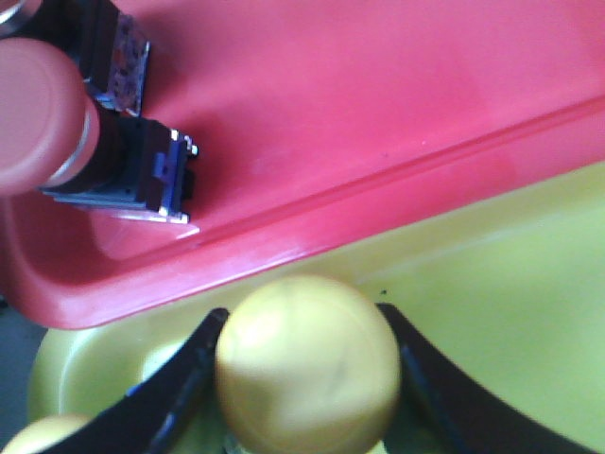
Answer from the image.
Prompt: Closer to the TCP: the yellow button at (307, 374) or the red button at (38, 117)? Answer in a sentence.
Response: Between the yellow button at (307, 374) and the red button at (38, 117), my fingertips are closest to the yellow button.

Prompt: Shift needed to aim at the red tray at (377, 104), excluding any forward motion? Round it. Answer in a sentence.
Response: Lining the jaws up with the red tray at (377, 104) requires a translation of 3 centimetres to the right and 5 centimetres up.

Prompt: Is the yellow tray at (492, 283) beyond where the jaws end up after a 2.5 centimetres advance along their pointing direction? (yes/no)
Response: yes

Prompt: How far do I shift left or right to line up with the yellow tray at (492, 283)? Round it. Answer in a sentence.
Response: Laterally, the yellow tray at (492, 283) lies away from the gripper tips by 6 centimetres to the right.

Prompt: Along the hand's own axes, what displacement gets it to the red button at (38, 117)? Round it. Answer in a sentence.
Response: In the end effector's own frame, reaching the red button at (38, 117) takes a move of 6 centimetres to the left, 5 centimetres up and 1 centimetre forward.

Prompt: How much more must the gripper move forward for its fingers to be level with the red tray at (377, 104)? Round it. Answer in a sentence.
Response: Projected onto the approach axis, the distance from the fingertips to the red tray at (377, 104) comes to 9 centimetres.

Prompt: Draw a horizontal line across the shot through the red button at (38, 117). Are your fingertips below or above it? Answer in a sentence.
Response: In the shot, the fingertips are below the red button at (38, 117).

